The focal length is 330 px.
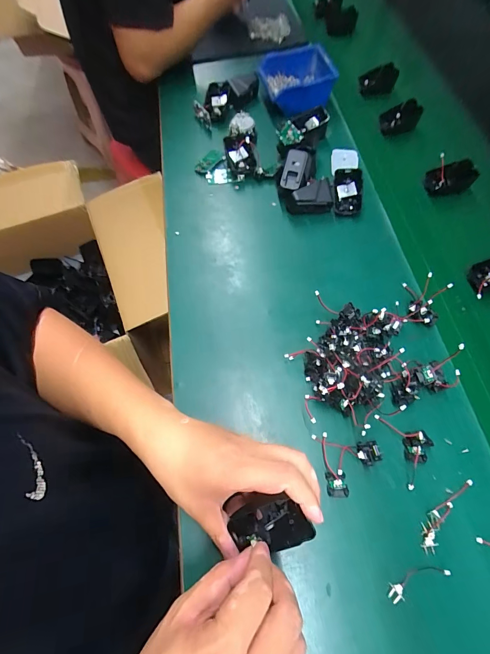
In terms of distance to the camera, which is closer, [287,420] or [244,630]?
[244,630]

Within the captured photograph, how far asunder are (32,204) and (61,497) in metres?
0.682

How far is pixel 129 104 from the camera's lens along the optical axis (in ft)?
2.358

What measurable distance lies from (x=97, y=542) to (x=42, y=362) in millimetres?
173

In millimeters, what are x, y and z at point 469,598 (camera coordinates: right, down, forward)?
(210, 253, 308)

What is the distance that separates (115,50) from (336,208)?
491 millimetres

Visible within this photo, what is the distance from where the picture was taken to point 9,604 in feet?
0.634

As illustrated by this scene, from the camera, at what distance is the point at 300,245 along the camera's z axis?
488 mm

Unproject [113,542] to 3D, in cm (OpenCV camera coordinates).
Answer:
(-11.3, 18.5, 28.3)

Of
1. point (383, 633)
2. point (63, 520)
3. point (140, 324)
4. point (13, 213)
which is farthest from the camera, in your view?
point (13, 213)

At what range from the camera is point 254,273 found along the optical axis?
476mm

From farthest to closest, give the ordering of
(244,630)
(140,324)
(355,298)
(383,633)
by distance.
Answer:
(140,324), (355,298), (383,633), (244,630)

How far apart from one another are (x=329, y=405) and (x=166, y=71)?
732mm

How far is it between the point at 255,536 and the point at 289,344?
222mm

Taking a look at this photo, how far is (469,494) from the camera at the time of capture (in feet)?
1.132

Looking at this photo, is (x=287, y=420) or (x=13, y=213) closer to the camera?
(x=287, y=420)

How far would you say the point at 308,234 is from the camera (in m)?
0.498

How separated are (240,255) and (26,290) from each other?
27.4 cm

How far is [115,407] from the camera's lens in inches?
12.37

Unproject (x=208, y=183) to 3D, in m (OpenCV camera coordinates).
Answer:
(-0.062, -0.245, 0.563)

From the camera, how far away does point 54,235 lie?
2.479 feet

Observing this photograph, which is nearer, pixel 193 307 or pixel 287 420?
pixel 287 420

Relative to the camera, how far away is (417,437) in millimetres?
361
